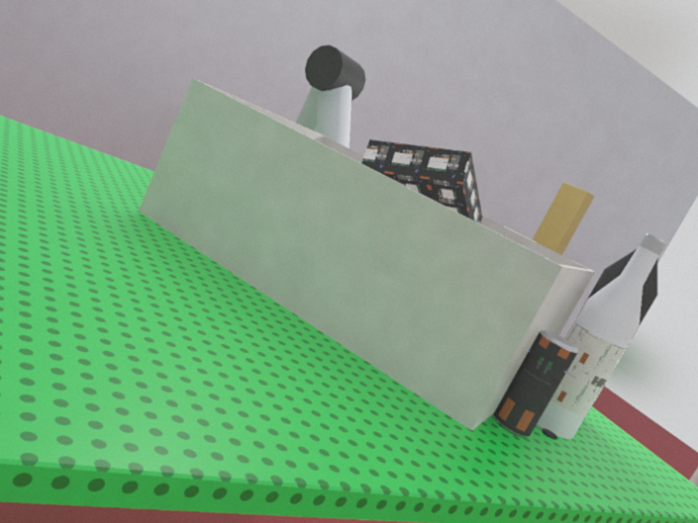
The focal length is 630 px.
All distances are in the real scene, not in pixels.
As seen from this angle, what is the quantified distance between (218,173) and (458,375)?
0.45 metres

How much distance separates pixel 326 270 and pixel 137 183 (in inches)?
19.79

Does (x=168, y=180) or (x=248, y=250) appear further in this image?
(x=168, y=180)

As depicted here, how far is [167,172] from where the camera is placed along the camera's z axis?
37.64 inches

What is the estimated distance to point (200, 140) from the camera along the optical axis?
93.0cm

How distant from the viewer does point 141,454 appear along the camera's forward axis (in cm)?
42.0

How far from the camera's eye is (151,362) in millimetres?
546

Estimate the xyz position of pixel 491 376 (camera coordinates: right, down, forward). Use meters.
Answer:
(0.167, 0.134, 0.727)

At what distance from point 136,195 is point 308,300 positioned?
0.41m

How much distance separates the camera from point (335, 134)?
52.89 inches

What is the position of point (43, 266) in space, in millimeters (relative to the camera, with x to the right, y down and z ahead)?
(-304, 5, 631)

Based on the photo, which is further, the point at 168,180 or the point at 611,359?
the point at 168,180

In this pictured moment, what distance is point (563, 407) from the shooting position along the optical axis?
33.82 inches

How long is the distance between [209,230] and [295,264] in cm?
15.5

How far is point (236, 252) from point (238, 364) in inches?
11.92

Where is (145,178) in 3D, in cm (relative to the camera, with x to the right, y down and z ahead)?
(-39.3, -16.0, 121.9)

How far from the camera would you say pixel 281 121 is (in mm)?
1152

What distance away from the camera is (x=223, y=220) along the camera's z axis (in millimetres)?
907

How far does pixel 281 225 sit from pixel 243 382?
31.9cm

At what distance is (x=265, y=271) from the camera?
87.2cm
